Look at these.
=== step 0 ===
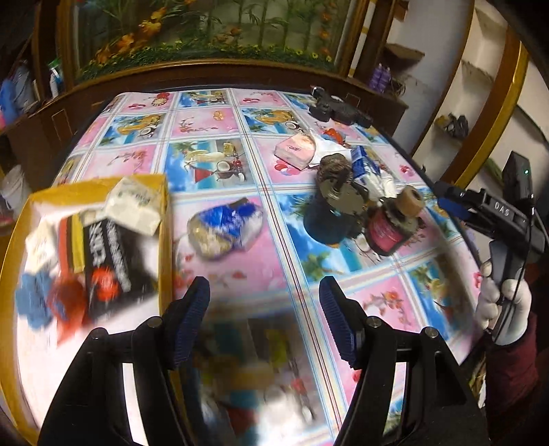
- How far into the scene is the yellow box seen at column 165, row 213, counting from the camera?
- 18.8 cm
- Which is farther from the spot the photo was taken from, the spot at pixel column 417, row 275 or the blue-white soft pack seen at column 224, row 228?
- the spot at pixel column 417, row 275
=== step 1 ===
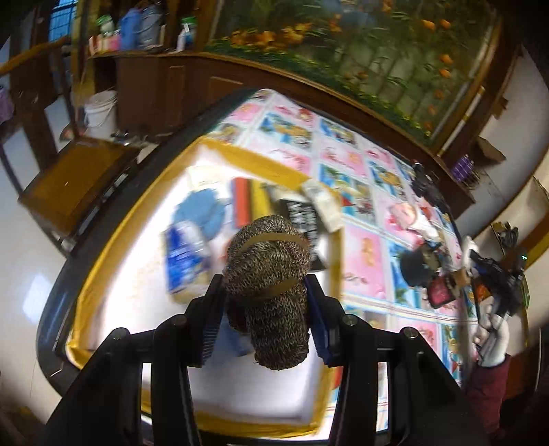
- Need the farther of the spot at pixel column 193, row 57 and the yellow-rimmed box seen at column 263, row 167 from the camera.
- the spot at pixel column 193, row 57
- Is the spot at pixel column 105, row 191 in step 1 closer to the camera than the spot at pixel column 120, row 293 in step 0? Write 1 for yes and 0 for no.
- 0
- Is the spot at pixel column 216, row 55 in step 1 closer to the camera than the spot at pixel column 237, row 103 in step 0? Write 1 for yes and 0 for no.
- 0
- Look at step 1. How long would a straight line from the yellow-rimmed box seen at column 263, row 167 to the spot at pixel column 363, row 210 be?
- 20.7 cm
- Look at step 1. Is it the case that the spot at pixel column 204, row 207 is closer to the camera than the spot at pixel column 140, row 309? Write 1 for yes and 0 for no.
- 0
